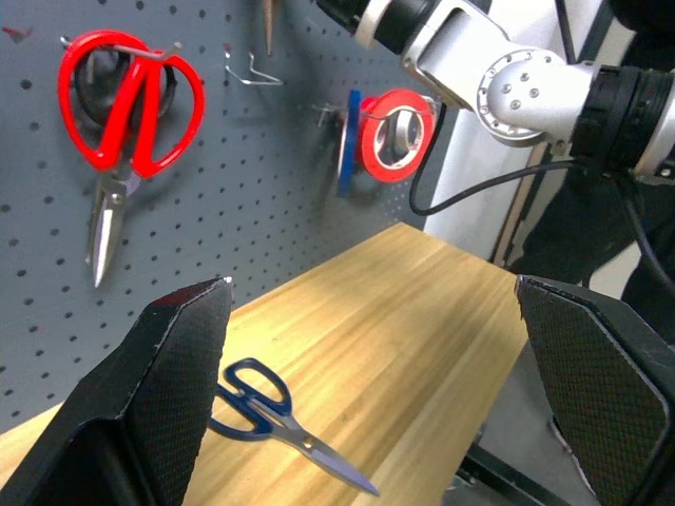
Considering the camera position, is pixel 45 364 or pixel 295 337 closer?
pixel 45 364

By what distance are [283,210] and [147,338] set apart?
1.311 feet

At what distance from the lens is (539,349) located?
9.4 cm

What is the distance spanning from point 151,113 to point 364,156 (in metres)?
0.29

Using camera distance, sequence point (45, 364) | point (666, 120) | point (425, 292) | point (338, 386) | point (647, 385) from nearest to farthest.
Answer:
point (647, 385) < point (666, 120) < point (45, 364) < point (338, 386) < point (425, 292)

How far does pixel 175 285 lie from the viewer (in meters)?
0.39

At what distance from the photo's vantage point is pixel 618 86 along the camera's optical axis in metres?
0.23

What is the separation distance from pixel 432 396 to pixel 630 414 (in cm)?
37.9

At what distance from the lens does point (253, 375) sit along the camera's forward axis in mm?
404

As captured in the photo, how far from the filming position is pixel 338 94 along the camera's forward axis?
0.44 m

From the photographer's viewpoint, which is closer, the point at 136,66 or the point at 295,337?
the point at 136,66

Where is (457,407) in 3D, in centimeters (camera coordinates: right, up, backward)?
(12.1, -15.1, -41.3)

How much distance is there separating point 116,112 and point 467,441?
1.262ft

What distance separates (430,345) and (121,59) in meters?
0.40

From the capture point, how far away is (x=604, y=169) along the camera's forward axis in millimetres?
252

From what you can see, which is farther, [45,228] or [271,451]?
[271,451]

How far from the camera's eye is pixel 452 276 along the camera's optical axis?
62.5cm

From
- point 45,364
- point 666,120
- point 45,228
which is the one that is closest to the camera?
point 666,120

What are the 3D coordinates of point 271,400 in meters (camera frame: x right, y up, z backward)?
(-0.058, -0.130, -0.375)

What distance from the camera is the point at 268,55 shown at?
349 mm

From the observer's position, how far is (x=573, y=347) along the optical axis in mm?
80

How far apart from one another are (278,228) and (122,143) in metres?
0.23

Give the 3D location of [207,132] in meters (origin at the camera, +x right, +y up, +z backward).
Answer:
(-0.104, 0.100, -0.336)
